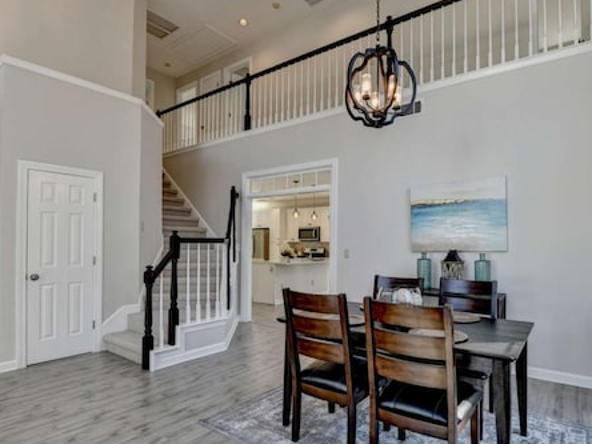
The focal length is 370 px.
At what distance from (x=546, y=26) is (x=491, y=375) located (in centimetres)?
412

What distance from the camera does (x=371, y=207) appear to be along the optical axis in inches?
184

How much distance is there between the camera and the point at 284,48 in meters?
7.64

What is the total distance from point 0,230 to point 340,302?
392 cm

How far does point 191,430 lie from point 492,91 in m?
4.15

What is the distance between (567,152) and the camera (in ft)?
10.9

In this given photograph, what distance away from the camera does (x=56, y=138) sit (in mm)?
4605

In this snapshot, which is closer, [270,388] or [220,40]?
[270,388]

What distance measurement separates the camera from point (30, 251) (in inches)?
169

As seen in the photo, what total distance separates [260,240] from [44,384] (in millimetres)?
7580

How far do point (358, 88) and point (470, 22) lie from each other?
336 cm

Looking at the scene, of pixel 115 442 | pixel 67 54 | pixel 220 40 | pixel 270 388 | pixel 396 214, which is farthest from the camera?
pixel 220 40

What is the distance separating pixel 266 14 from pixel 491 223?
578 cm

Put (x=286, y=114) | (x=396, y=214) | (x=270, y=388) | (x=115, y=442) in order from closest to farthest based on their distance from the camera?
(x=115, y=442) → (x=270, y=388) → (x=396, y=214) → (x=286, y=114)

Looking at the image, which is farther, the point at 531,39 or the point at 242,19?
the point at 242,19

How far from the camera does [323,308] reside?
2.19 meters

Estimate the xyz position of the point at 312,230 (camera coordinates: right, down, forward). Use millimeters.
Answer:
(523, 248, 10465)

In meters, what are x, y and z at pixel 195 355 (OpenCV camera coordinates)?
(-1.11, 1.52, 4.31)

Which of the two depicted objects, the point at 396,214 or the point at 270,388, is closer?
the point at 270,388

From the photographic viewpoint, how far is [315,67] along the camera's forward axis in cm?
605

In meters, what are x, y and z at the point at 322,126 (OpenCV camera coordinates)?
(0.39, -1.32, 5.27)

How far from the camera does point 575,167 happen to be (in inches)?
128

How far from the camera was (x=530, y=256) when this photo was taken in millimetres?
3454
